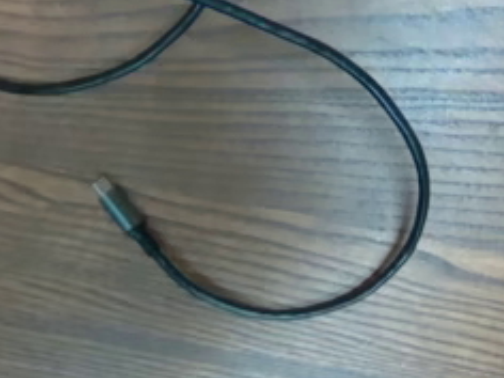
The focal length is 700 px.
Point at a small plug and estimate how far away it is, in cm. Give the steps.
Position in the image: (124, 214)
Edge pixels: (100, 180), (137, 230)
Apparent size = sqrt((137 - 100)**2 + (230 - 180)**2) = 62 px
True size ~ 2.9 cm
Distance = focal length * true size / apparent size = 700 * 2.9 / 62 = 32.7 cm
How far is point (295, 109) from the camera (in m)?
0.32
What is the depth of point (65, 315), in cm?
34.0
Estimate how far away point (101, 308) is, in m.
0.34
